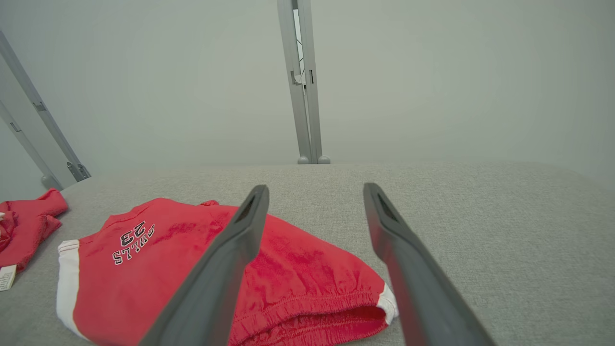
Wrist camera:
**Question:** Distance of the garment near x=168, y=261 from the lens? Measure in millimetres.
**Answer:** 257 millimetres

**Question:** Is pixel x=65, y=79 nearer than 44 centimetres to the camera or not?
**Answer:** nope

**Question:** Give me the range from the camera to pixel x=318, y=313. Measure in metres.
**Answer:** 0.192 metres

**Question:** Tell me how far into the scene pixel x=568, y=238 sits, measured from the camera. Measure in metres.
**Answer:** 0.254 metres

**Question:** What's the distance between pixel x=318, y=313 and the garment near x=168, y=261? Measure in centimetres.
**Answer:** 17.5 centimetres

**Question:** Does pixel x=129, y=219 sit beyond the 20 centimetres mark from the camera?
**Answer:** yep

